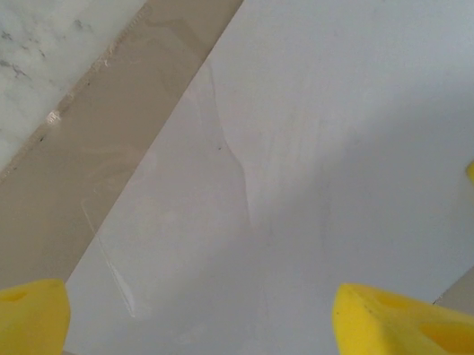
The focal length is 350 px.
forward reach from the fingertips to the folder at (118, 138) = 88 millimetres.
the file at (289, 156) separation from fingertips = 131 millimetres.
left-right and up-down from the gripper's centerline to the folder at (118, 138) = Left 40 millimetres, then up 12 millimetres.
